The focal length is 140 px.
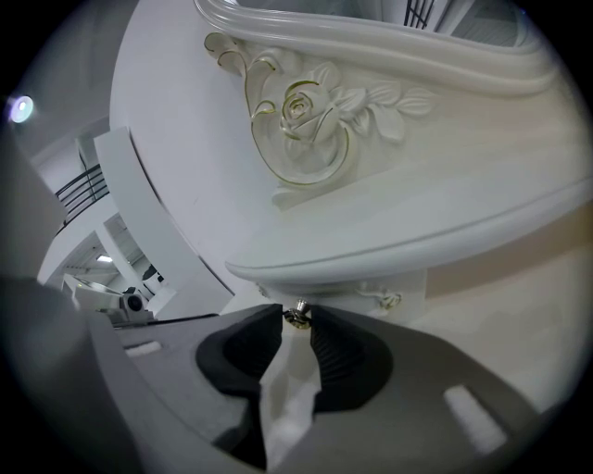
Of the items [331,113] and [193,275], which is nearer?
[331,113]

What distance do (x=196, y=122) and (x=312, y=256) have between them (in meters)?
0.409

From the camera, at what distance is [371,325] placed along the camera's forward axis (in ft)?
0.212

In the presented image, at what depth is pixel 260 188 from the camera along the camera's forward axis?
10.56 inches

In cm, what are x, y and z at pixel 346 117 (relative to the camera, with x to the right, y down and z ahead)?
(5.1, -12.4, 11.3)

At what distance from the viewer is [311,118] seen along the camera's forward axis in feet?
0.369

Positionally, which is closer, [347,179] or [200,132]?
[347,179]

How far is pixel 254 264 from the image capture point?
9.8 centimetres

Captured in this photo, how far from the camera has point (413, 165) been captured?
112 mm

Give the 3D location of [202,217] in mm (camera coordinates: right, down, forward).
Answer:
(-354, -74, 463)

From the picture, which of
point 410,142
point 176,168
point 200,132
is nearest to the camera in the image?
point 410,142

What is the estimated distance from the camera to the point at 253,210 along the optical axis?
31.5 centimetres

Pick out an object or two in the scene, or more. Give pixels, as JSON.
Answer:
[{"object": "small brass knob", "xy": [298, 316]}, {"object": "drawer", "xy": [357, 298]}, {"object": "carved rose", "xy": [302, 106]}]

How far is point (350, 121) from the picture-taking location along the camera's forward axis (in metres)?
0.116

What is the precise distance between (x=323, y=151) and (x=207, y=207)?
0.422 metres

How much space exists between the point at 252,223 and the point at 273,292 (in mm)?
253

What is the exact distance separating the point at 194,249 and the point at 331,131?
0.935m

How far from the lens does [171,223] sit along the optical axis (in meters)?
0.667
